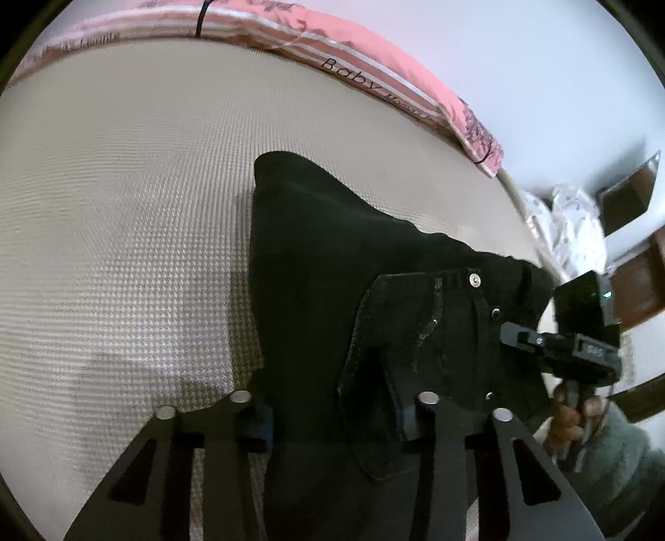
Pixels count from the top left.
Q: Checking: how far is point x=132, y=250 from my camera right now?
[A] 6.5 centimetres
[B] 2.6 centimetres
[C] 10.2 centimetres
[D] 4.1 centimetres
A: [C]
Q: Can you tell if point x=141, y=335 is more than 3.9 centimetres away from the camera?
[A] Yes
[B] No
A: [A]
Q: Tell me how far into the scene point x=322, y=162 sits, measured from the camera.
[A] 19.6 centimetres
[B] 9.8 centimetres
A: [A]
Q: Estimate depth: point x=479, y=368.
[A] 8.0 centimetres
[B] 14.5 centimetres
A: [B]
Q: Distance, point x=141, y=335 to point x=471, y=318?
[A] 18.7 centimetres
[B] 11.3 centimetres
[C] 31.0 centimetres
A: [A]
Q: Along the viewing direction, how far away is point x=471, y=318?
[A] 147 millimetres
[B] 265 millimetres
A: [A]
